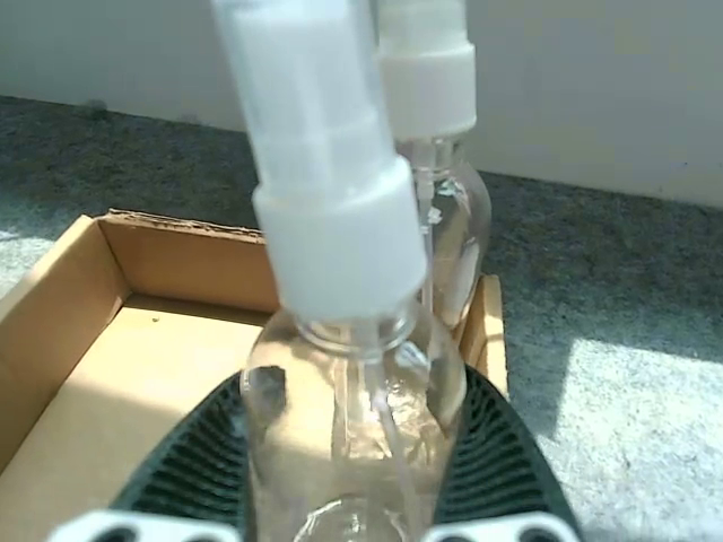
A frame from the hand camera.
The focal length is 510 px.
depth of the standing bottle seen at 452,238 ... 5.2 in.
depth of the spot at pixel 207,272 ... 7.8 in.
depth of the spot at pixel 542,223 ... 10.5 in.
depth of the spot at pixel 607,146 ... 10.9 in.
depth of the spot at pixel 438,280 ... 5.4 in.
